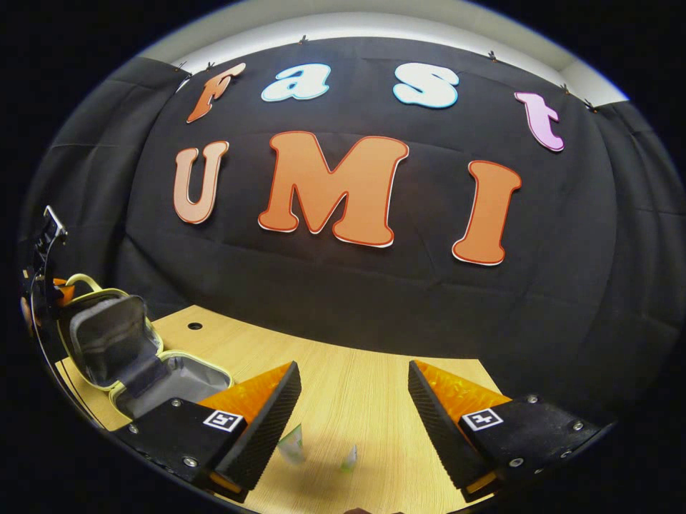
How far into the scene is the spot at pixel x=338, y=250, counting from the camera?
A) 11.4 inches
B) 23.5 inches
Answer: B
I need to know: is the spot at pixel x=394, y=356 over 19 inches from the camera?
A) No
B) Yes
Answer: B
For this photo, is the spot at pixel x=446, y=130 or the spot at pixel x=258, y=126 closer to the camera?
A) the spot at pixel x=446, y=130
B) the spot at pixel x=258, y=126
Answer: A
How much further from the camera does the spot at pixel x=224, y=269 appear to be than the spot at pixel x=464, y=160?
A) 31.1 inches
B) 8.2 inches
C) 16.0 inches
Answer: B
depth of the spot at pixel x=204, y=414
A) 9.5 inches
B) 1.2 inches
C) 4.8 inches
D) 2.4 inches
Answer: D
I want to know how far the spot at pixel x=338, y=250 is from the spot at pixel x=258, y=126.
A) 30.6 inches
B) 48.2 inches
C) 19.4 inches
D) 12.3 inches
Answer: C
